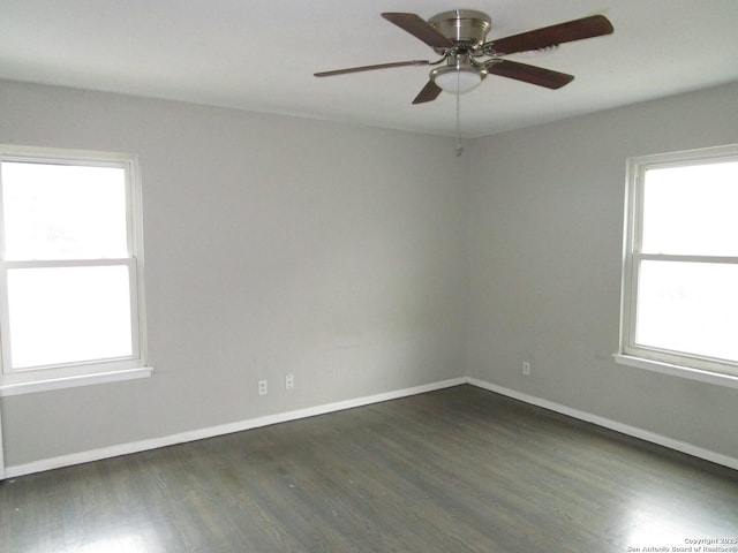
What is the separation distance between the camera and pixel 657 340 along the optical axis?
11.9ft

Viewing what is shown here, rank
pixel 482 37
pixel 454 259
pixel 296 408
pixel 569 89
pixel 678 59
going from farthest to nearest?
pixel 454 259 > pixel 296 408 > pixel 569 89 > pixel 678 59 > pixel 482 37

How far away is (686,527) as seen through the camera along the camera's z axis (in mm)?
2537

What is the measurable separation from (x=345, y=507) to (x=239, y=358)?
4.99 feet

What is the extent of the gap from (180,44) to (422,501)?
274cm

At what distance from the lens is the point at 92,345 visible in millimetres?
3365

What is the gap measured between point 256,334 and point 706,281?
3.24 meters

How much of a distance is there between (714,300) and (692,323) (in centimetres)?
22

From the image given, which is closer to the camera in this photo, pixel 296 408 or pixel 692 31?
pixel 692 31

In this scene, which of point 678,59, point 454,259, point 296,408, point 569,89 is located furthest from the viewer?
point 454,259

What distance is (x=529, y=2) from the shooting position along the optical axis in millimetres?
1996

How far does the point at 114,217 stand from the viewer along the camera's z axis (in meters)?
3.39

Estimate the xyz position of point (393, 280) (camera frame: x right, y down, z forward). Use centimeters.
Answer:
(23, 4, 456)

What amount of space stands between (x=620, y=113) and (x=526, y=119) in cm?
71

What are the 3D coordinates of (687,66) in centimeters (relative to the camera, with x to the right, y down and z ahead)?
(178, -118, 276)

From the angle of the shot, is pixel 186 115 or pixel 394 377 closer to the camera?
pixel 186 115

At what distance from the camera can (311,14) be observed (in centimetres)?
209

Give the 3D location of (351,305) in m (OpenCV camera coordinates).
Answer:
(-0.16, 0.26, 4.32)

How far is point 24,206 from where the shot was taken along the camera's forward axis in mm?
3125

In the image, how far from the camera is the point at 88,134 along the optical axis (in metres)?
3.19

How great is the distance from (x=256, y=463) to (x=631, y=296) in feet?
9.80

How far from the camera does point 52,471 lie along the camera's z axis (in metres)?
3.14

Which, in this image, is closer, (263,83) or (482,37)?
(482,37)
